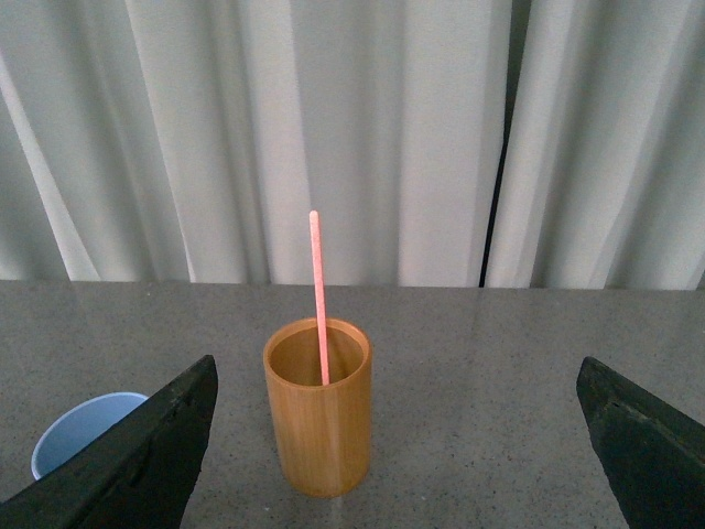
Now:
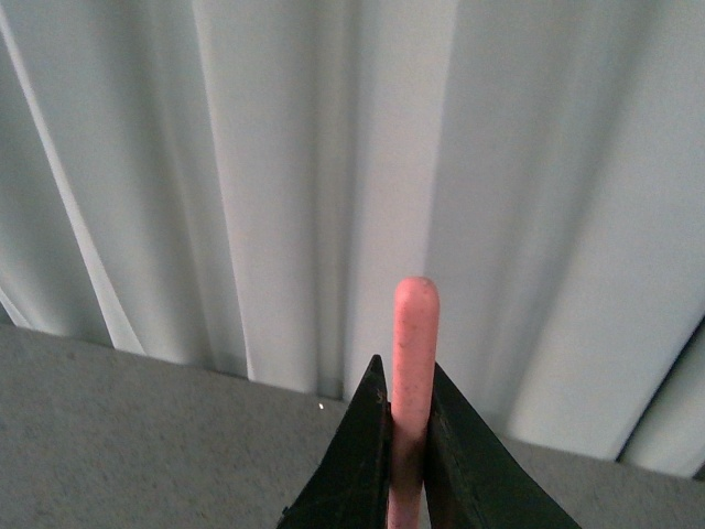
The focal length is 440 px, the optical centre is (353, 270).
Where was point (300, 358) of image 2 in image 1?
[230, 252]
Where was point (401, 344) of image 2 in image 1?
moved
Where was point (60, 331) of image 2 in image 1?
[19, 275]
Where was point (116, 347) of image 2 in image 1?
[72, 279]
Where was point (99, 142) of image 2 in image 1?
[52, 81]
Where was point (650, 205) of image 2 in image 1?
[433, 73]
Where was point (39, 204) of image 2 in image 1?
out of view
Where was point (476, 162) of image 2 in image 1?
[323, 57]
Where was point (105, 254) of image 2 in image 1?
[61, 179]
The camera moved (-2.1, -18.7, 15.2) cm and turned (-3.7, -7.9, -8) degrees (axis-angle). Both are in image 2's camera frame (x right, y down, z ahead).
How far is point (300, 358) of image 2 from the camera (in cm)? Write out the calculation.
Same point in image 1: (230, 252)
Lens distortion: small
Corrected for the turn = (230, 252) rotated by (3.7, 7.9, 8) degrees = (298, 212)
Shift in y = 212 - 358 = -146 px
Pixels from centre = 212 - 270 = -58 px
Depth = (focal length * move down - pixels from centre * move ahead) / shift = (440 * (-18.7) - (-58) * 15.2) / (-146) = (-8228 - (-881.6)) / (-146) = -7346.4 / (-146) = 50.3 cm
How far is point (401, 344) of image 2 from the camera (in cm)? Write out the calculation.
Same point in image 1: it moved, so can't triangulate
Estimated depth ~ 7.8 cm
